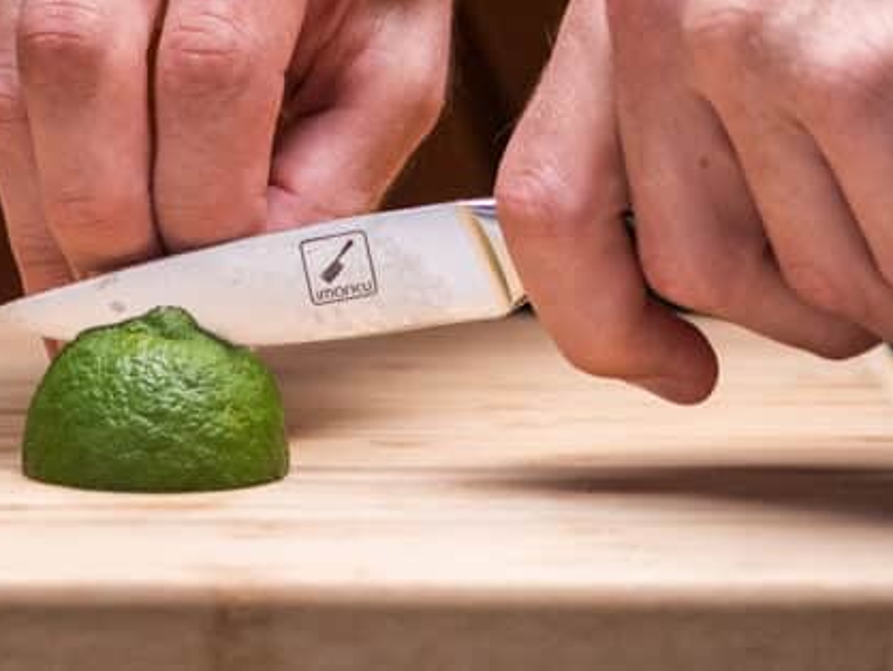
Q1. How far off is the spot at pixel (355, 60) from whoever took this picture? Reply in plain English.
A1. Around 935 mm.

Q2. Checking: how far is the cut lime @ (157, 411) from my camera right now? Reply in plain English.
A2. Maybe 871 mm.

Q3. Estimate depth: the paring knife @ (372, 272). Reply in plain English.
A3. Approximately 909 mm.

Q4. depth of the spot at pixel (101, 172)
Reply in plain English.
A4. Roughly 896 mm.

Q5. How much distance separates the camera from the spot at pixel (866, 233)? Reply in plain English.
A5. The depth is 831 mm.

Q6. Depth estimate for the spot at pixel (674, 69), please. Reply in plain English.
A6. I'd estimate 833 mm.

